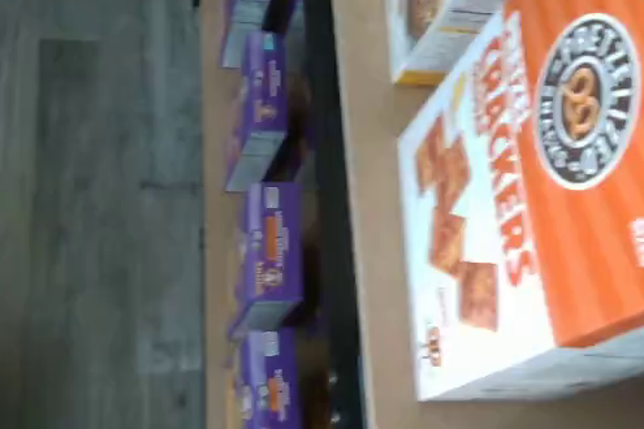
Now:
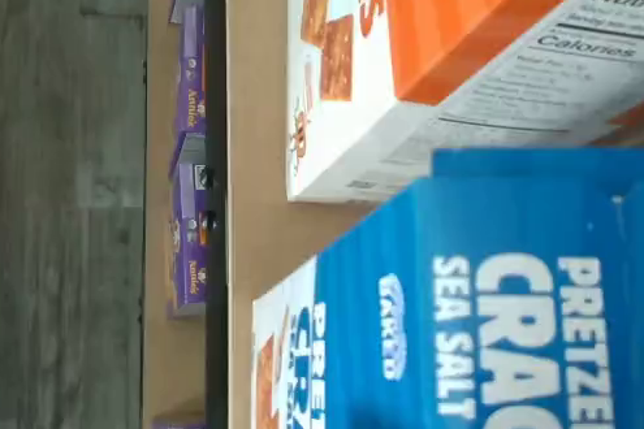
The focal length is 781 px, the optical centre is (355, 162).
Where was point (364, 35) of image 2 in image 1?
[513, 285]
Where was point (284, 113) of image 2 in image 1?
[408, 321]
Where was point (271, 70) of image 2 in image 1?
[396, 285]
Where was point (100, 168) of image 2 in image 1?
[159, 333]
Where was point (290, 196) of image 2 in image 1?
[421, 397]
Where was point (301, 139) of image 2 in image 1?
[435, 350]
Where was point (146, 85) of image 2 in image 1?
[201, 250]
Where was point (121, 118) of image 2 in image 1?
[178, 284]
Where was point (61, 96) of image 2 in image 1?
[123, 266]
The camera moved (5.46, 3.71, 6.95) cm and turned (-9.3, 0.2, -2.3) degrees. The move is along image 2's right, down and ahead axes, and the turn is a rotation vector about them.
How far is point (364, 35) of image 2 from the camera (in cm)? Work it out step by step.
Same point in image 1: (513, 285)
Lens distortion: small
With the camera's turn undone = (513, 285) rotated by (9.3, -0.2, 2.3) degrees = (506, 163)
Shift in x = 506 - 364 = 142 px
Pixels from centre = 506 - 355 = 151 px
Depth = (focal length * move right - pixels from centre * move ahead) / shift = (781 * 5.46 - 151 * 6.95) / 142 = (4264.26 - 1049.45) / 142 = 3214.81 / 142 = 22.6 cm
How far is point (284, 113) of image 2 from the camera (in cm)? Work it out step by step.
Same point in image 1: (408, 321)
Lens distortion: small
With the camera's turn undone = (408, 321) rotated by (9.3, -0.2, 2.3) degrees = (400, 194)
Shift in x = 400 - 284 = 116 px
Pixels from centre = 400 - 355 = 45 px
Depth = (focal length * move right - pixels from centre * move ahead) / shift = (781 * 5.46 - 45 * 6.95) / 116 = (4264.26 - 312.75) / 116 = 3951.51 / 116 = 34.1 cm
